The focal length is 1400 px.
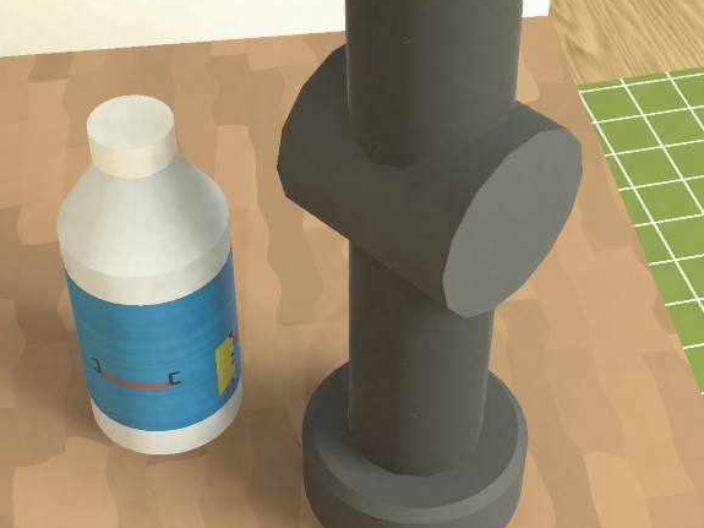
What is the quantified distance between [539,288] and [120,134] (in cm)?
23.0

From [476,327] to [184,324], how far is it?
114 millimetres

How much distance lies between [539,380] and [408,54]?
0.246 m

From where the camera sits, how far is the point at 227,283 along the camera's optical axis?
524 mm

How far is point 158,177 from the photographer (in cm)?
48.7

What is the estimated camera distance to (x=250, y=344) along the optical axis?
1.983 feet

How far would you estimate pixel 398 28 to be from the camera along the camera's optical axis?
374mm

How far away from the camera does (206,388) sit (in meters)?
0.545

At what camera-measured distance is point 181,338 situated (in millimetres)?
518

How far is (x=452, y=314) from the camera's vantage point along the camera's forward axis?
453 mm

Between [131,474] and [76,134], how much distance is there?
0.719 ft

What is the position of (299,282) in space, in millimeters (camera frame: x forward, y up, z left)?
(632, -8, 24)

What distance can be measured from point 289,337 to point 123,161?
0.157 meters

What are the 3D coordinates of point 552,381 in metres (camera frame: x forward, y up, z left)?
(0.590, -0.050, -0.085)

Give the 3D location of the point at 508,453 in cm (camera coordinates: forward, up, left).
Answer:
(51.9, -7.0, -5.8)

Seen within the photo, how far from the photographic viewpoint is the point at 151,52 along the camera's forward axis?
0.756 metres

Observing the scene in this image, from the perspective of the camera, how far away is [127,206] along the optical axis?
48.6 centimetres

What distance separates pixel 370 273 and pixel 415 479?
0.099 m
